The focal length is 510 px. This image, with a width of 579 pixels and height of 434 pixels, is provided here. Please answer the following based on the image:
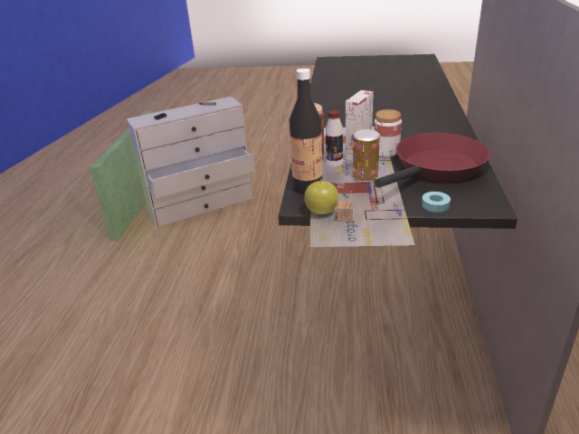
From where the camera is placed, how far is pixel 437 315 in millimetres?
2233

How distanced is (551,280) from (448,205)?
1.505 feet

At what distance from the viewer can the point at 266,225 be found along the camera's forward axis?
2924 millimetres

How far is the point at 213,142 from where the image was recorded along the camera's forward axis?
288.0 centimetres

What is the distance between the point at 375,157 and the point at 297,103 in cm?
25.2

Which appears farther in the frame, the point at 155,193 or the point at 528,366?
the point at 155,193

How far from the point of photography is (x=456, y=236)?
105.40 inches

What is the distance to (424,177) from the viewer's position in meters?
1.309

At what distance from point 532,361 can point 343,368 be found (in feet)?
2.358

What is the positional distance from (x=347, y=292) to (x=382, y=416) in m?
0.680

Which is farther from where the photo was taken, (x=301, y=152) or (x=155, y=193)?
(x=155, y=193)

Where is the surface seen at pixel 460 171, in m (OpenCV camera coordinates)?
(0.422, -0.113, 1.260)

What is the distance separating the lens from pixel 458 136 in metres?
1.433

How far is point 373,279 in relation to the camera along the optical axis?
2461 mm

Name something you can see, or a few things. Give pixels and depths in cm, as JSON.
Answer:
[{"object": "block", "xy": [345, 211], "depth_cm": 115.1}, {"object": "can", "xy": [365, 155], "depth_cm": 127.6}, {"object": "pan", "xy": [439, 157], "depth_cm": 141.1}]

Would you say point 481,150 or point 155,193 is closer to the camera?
point 481,150

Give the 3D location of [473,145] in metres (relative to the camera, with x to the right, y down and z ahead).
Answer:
(0.504, -0.197, 1.399)

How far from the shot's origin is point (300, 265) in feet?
8.494
